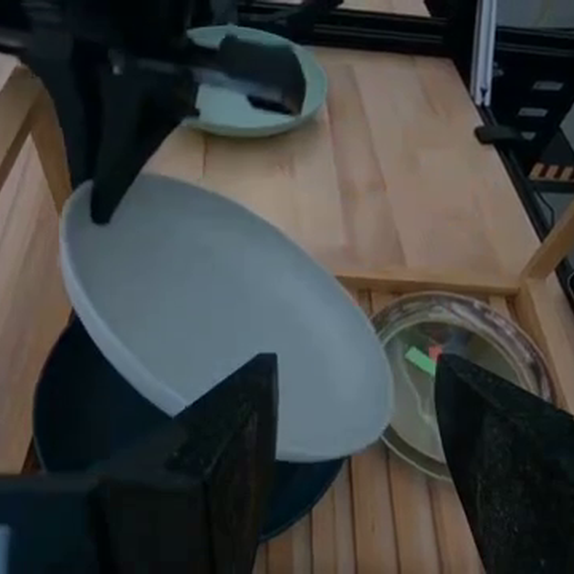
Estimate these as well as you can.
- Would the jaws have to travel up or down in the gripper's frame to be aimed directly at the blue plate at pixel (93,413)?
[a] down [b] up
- a
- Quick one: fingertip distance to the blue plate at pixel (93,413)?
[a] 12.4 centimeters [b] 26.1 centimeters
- b
